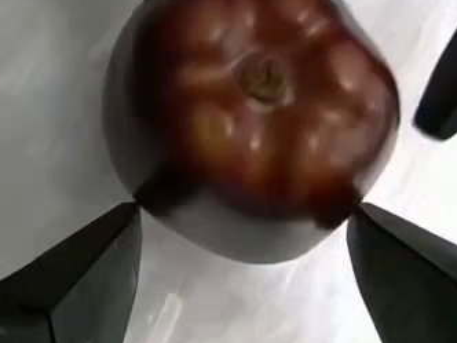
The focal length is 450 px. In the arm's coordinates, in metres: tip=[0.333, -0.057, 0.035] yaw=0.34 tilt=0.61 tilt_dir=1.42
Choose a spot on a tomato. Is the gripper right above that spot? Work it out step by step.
Tomato: at (260, 90)
Spot straight below the gripper: (247, 222)
Error right in the picture: about -0.011 m, ignoring height (the point only appears right of the landing spot because of the viewpoint)
Error up in the picture: about 0.023 m
Picture right, in the arm's axes = (cos(yaw), sin(yaw)) = (cos(0.34), sin(0.34)) = (0.943, 0.333)
Picture up, in the arm's axes = (-sin(yaw), cos(yaw)) = (-0.333, 0.943)
Move = error right * picture right + error up * picture up = -0.011 * (0.943, 0.333) + 0.023 * (-0.333, 0.943) = (-0.018, 0.018) m
New position = tip + move = (0.333, -0.057) + (-0.018, 0.018) = (0.315, -0.039) m
Length of the move = sqrt((-0.018)^2 + 0.018^2) = 0.025 m
Lined up (within 0.02 m)? 0.025 >= 0.02, so no
